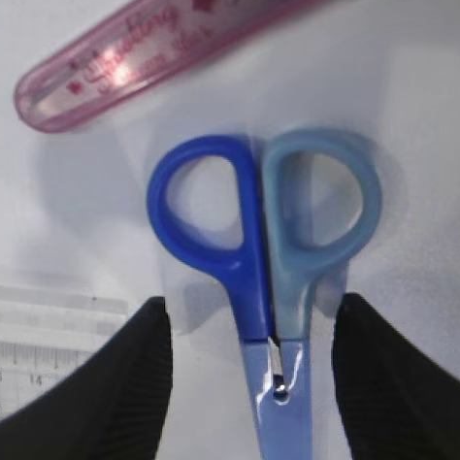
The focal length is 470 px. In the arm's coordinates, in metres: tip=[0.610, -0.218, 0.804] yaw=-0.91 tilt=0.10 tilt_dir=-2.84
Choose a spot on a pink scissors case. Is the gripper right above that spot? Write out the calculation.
Pink scissors case: pixel (151, 57)
Spot straight below the gripper: (249, 308)
Offset right in the image ≈ -0.020 m
Offset up in the image ≈ 0.061 m
Image right, in the arm's axes = (cos(yaw), sin(yaw)) = (cos(-0.91), sin(-0.91)) = (0.614, -0.790)
Image up, in the arm's axes = (-sin(yaw), cos(yaw)) = (0.790, 0.614)
Move = offset right × image right + offset up × image up = -0.020 × (0.614, -0.790) + 0.061 × (0.790, 0.614) = (0.036, 0.053) m
Goal = tip + move = (0.610, -0.218) + (0.036, 0.053) = (0.646, -0.165) m
Distance to move = √(0.036² + 0.053²) = 0.064 m
Lined up (within 0.02 m)? 0.064 ≥ 0.02, so no
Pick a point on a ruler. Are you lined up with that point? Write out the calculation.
Ruler: pixel (0, 364)
Spot straight below the gripper: (249, 308)
Offset right in the image ≈ -0.061 m
Offset up in the image ≈ -0.011 m
Image right, in the arm's axes = (cos(yaw), sin(yaw)) = (cos(-0.91), sin(-0.91)) = (0.614, -0.790)
Image up, in the arm's axes = (-sin(yaw), cos(yaw)) = (0.790, 0.614)
Move = offset right × image right + offset up × image up = -0.061 × (0.614, -0.790) + (-0.011) × (0.790, 0.614) = (-0.046, 0.041) m
Goal = tip + move = (0.610, -0.218) + (-0.046, 0.041) = (0.564, -0.177) m
Distance to move = √((-0.046)² + 0.041²) = 0.062 m
Lined up (within 0.02 m)? 0.062 ≥ 0.02, so no
